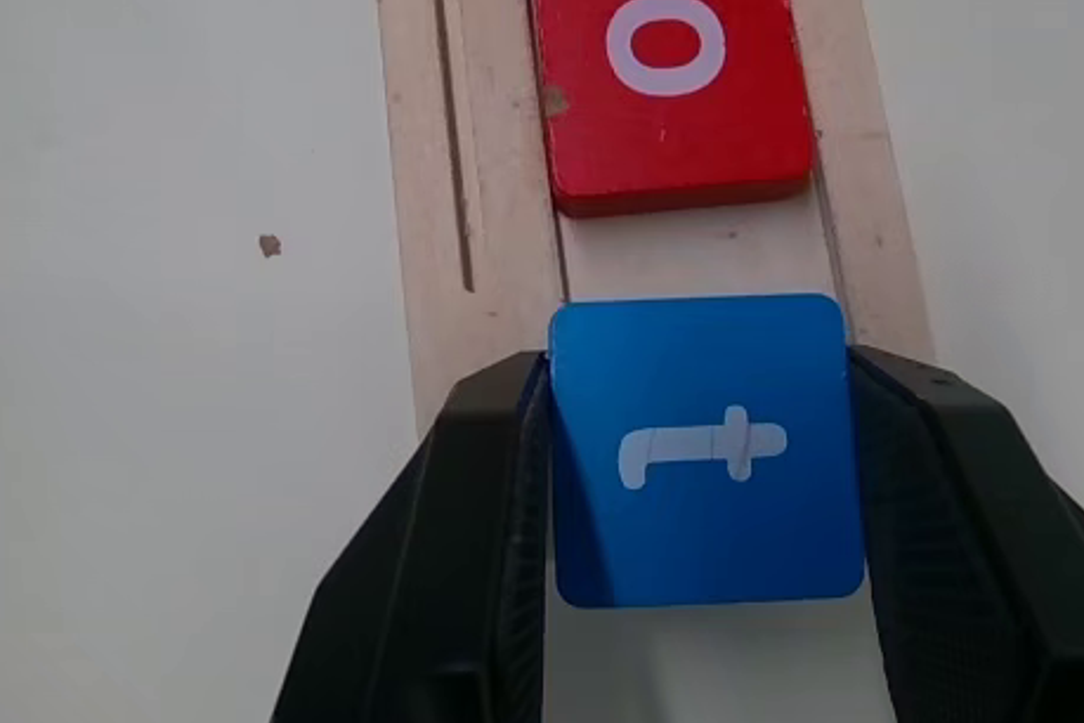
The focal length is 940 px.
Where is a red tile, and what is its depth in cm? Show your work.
Position in the image: (674, 98)
Edges: (542, 91), (798, 68)
Apparent span = sqrt((798 - 542)^2 + (91 - 68)^2) = 257 px
Actual span ≈ 3.0 cm
Depth = focal length * actual span / apparent span = 940 * 3.0 / 257 = 11.0 cm
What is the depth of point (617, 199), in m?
0.108
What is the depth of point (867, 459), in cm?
8.9
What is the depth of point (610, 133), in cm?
10.8
